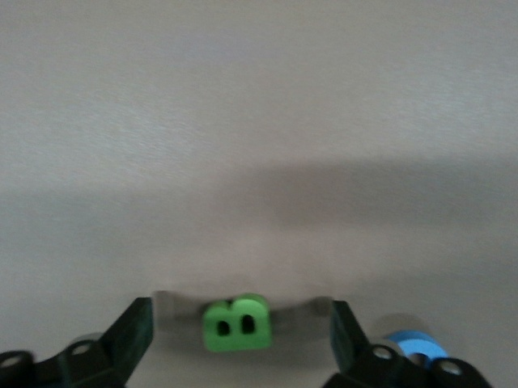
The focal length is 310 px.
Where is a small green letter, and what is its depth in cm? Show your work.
Pixel: (238, 325)
Edge pixels: (203, 326), (269, 319)
Apparent size = √((269 − 203)² + (326 − 319)²) = 66 px
Physical size ≈ 3.2 cm
Depth = focal length × physical size / apparent size = 310 × 3.2 / 66 = 15.0 cm
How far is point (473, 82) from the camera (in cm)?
13.7
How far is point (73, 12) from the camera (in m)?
0.141
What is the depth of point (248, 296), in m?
0.151
